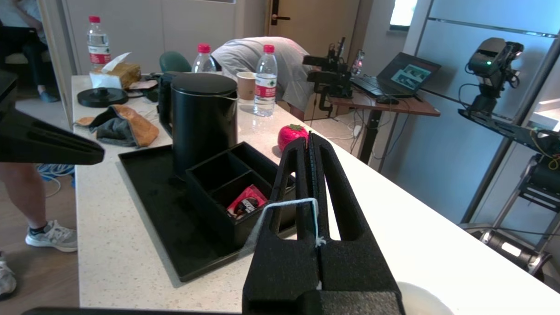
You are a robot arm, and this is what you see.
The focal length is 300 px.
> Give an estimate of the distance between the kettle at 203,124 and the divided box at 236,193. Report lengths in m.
I'd say 0.14 m.
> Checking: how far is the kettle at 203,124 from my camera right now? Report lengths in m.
Approximately 0.53 m.
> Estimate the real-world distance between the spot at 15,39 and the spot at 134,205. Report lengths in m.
Around 3.30 m, point to point.
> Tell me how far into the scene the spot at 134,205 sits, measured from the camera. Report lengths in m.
Around 0.51 m.
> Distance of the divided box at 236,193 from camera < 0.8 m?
Yes
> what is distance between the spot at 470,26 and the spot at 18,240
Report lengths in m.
It comes to 2.46 m.
